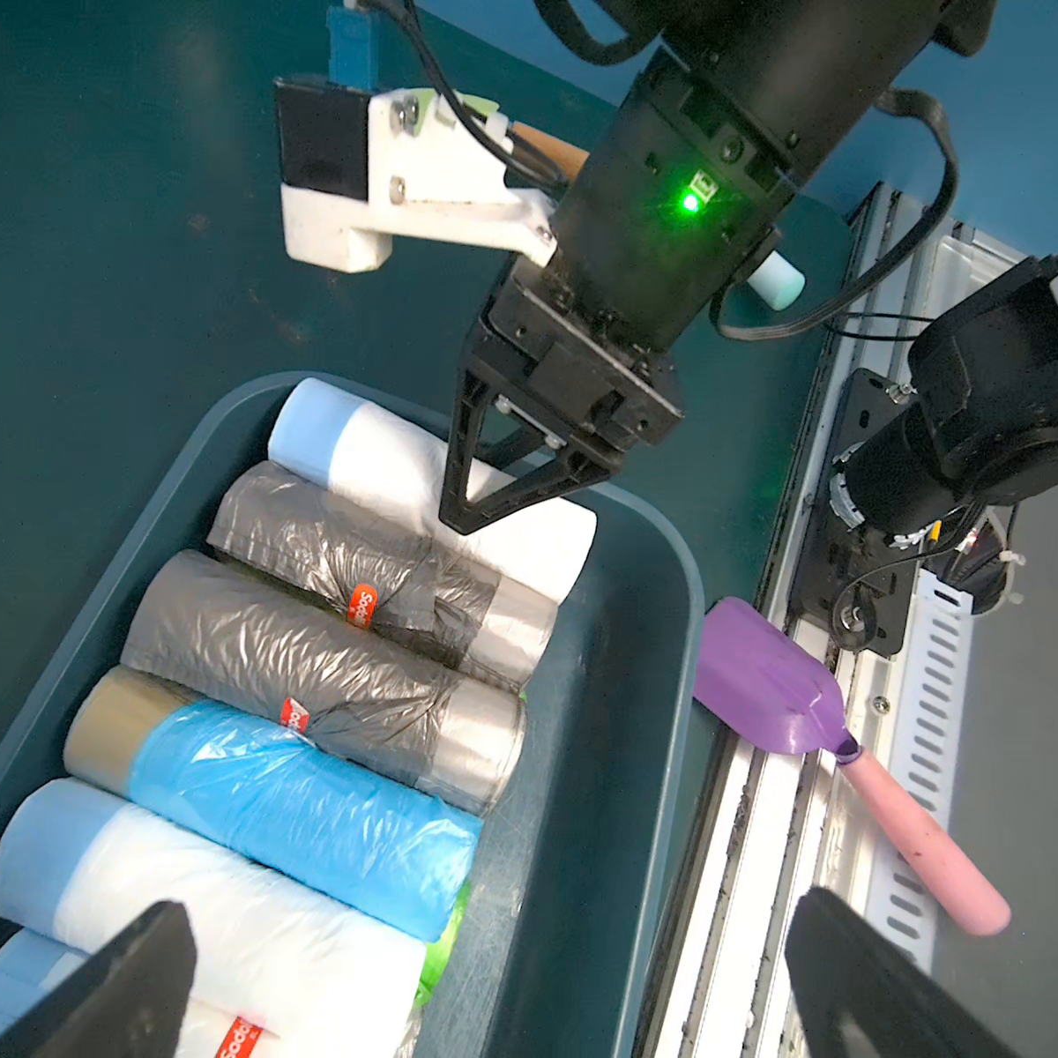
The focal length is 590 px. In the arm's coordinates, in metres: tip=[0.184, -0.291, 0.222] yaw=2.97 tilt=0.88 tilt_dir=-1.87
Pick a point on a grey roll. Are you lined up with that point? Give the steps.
Grey roll: pixel (463, 614)
Spot straight below the gripper: (432, 871)
Gap right in the image ~ 0.010 m
Gap up in the image ~ 0.090 m
Image right, in the arm's axes = (cos(yaw), sin(yaw)) = (cos(2.97), sin(2.97)) = (-0.985, 0.171)
Image up, in the arm's axes = (-sin(yaw), cos(yaw)) = (-0.171, -0.985)
Move = gap right * image right + gap up * image up = 0.010 * (-0.985, 0.171) + 0.090 * (-0.171, -0.985) = (-0.025, -0.087) m
Goal = tip + move = (0.184, -0.291) + (-0.025, -0.087) = (0.159, -0.378) m
Distance to move = sqrt((-0.025)**2 + (-0.087)**2) = 0.091 m
Lined up (within 0.02 m)? 0.091 >= 0.02, so no
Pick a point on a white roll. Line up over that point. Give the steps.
White roll: pixel (304, 967)
Spot straight below the gripper: (432, 871)
Gap right in the image ~ -0.042 m
Gap up in the image ~ -0.027 m
Image right, in the arm's axes = (cos(yaw), sin(yaw)) = (cos(2.97), sin(2.97)) = (-0.985, 0.171)
Image up, in the arm's axes = (-sin(yaw), cos(yaw)) = (-0.171, -0.985)
Move = gap right * image right + gap up * image up = -0.042 * (-0.985, 0.171) + (-0.027) * (-0.171, -0.985) = (0.046, 0.019) m
Goal = tip + move = (0.184, -0.291) + (0.046, 0.019) = (0.230, -0.272) m
Distance to move = sqrt(0.046**2 + 0.019**2) = 0.050 m
Lined up to begin with (within 0.02 m)? 0.050 >= 0.02, so no
